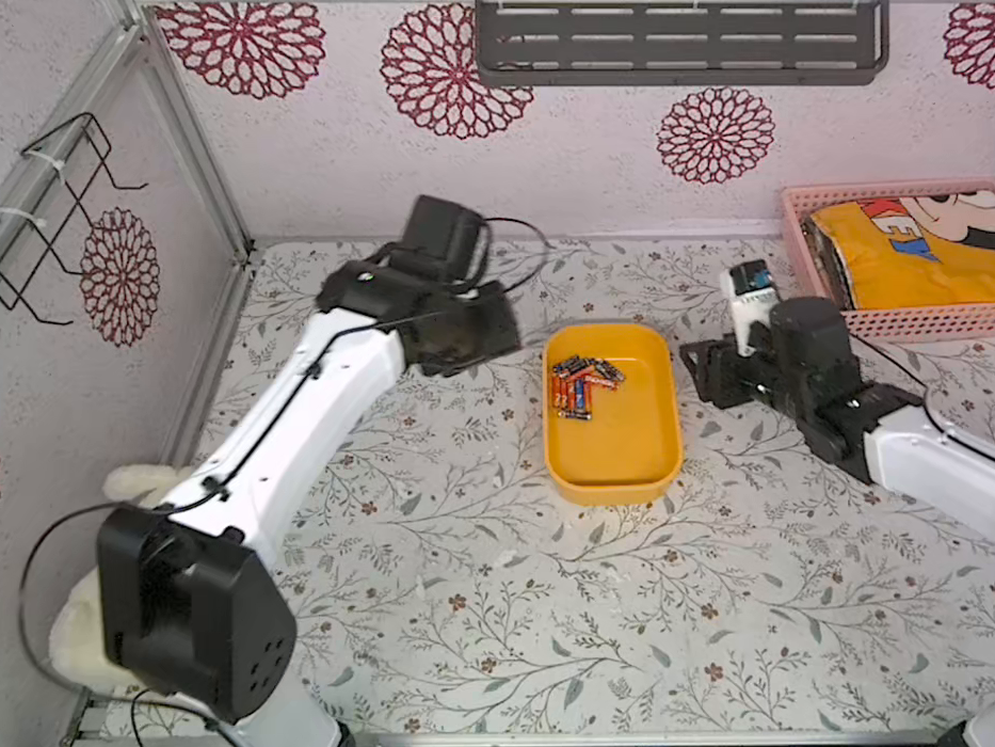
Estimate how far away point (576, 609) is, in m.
0.880
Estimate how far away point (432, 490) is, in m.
0.975
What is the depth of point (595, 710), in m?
0.815
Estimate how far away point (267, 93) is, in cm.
107.9
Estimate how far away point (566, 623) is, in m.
0.871
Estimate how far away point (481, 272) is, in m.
0.717
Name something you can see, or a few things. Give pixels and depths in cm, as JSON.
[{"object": "yellow cartoon folded shirt", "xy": [925, 251], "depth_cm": 112.2}]
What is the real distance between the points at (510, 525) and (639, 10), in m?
0.638
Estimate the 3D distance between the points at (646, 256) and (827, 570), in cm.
53.2
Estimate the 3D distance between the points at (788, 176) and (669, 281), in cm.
24.2
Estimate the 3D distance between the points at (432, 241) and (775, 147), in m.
0.697
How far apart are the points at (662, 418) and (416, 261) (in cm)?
47.6
